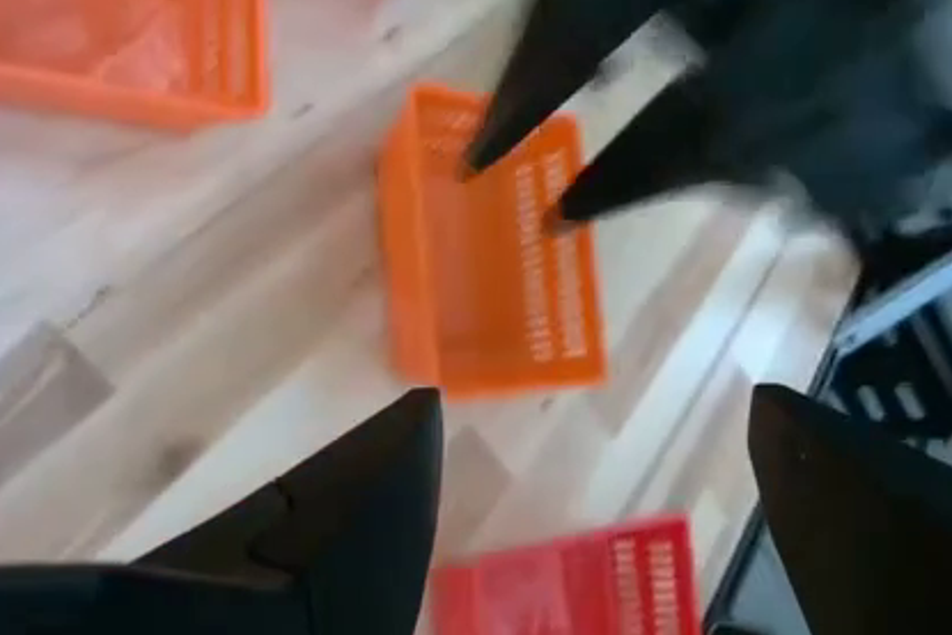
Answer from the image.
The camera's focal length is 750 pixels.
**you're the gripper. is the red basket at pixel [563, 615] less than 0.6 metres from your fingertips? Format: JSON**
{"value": true}

